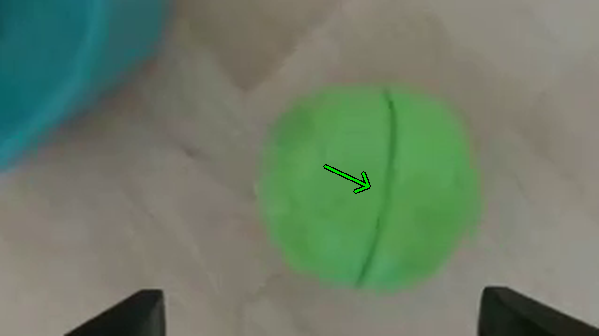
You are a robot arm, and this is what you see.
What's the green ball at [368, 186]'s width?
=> 4.9 centimeters, roughly.
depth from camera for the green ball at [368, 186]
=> The camera is 12.4 centimeters from the green ball at [368, 186].
